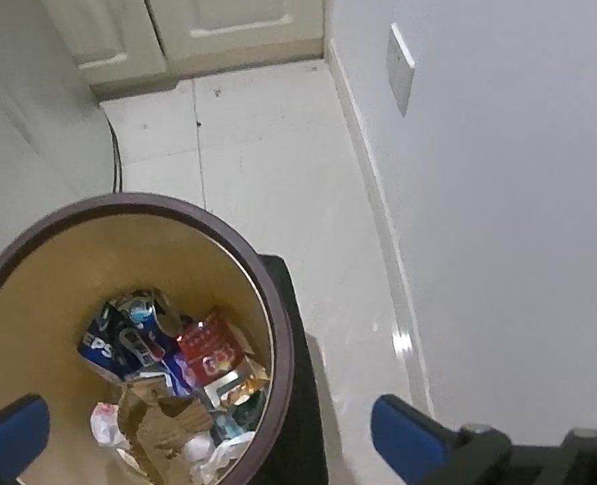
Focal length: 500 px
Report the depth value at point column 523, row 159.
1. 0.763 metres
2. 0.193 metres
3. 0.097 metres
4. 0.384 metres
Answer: 4
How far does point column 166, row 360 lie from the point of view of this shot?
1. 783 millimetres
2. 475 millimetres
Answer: 2
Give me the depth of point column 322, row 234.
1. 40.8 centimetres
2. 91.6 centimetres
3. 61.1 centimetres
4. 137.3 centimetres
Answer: 2
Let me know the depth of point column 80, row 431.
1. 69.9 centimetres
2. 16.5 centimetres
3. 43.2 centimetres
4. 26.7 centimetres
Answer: 3
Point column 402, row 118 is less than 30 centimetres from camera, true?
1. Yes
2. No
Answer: 2
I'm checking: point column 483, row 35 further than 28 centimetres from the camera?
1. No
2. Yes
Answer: 2
